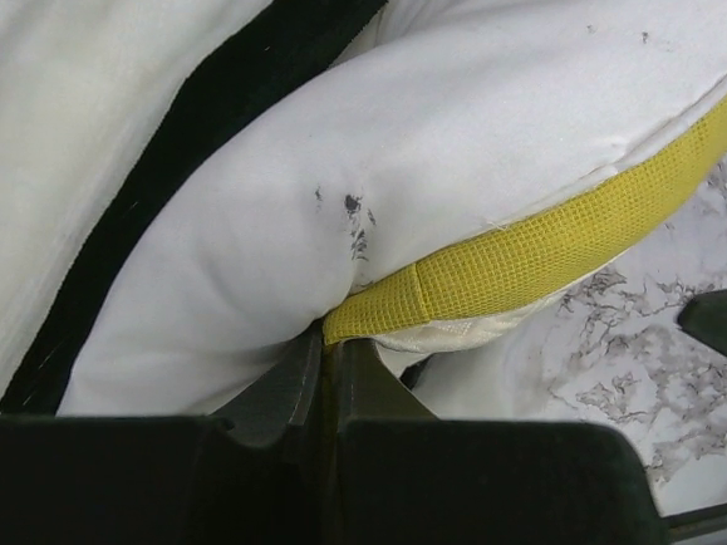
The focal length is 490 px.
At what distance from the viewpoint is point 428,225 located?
0.115 metres

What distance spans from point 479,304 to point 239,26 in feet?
0.392

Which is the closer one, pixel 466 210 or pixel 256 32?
pixel 466 210

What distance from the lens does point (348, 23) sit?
0.604 feet

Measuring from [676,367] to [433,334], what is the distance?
0.405 metres

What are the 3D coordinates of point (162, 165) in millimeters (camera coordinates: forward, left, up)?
(155, 64, 34)

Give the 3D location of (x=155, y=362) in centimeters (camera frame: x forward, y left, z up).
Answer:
(13.5, 5.7, -2.5)

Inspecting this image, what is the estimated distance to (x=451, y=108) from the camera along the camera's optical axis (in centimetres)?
11.3

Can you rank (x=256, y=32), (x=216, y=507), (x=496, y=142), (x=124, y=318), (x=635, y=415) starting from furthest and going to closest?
(x=635, y=415) > (x=256, y=32) > (x=124, y=318) > (x=496, y=142) > (x=216, y=507)

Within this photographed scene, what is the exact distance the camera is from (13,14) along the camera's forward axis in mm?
127

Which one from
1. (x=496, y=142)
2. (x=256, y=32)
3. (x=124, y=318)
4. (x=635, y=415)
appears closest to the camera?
(x=496, y=142)

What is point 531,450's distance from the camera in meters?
0.032

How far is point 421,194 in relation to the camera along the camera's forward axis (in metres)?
0.112

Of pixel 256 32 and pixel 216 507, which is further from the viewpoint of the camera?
pixel 256 32

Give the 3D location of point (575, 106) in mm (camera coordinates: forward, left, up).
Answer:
(113, -49, 38)

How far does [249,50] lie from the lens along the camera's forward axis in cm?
16.3

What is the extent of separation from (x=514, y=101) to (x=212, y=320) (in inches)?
3.63

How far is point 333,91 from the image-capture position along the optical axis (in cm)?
12.4

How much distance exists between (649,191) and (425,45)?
0.067 metres

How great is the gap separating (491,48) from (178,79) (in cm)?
9.6

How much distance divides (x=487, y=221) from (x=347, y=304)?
41mm

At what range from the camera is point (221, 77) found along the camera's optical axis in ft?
0.523

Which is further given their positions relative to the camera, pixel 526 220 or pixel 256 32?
pixel 256 32
